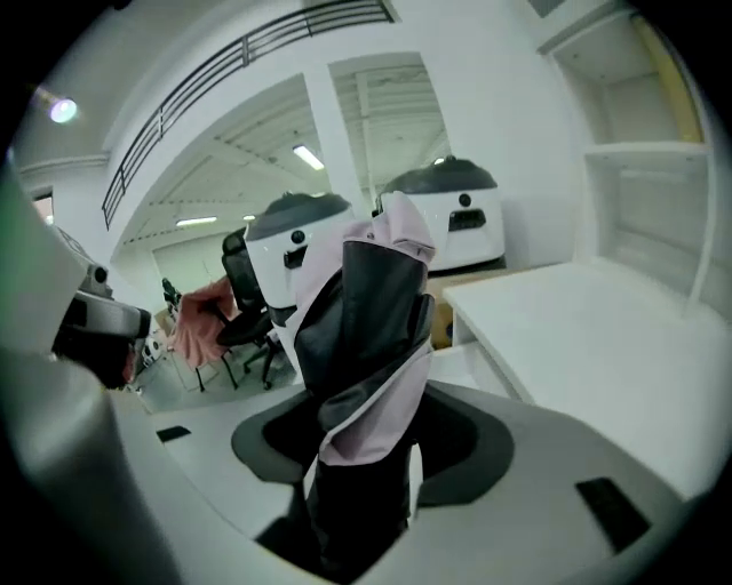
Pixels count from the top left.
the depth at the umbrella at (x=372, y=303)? 0.081 m
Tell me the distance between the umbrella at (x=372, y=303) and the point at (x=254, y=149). 3.511 m
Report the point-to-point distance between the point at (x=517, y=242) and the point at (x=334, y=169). 1.374 m
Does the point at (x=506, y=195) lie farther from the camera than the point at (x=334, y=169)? no
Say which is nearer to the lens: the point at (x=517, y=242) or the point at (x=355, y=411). the point at (x=355, y=411)
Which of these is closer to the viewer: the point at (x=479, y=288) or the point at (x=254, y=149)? the point at (x=479, y=288)
